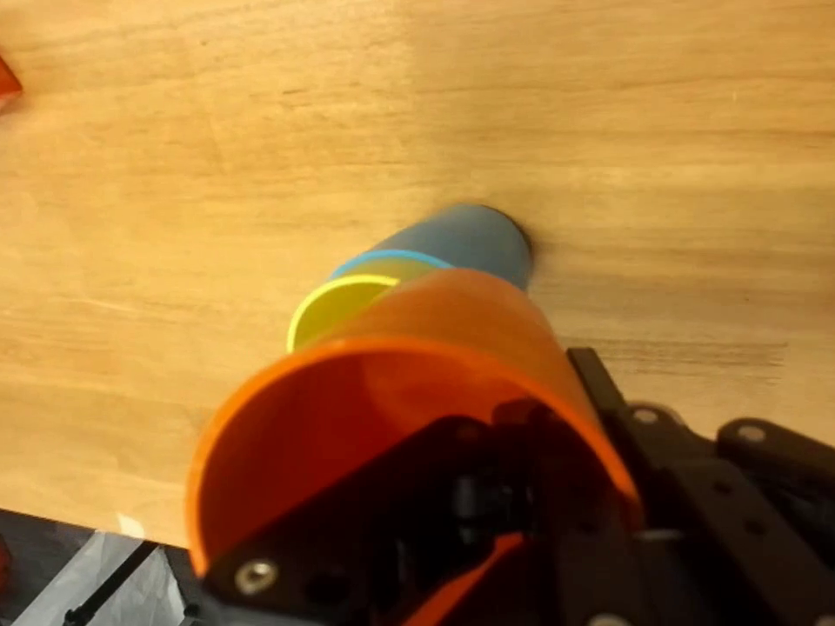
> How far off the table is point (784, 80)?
Its height is 0 millimetres.
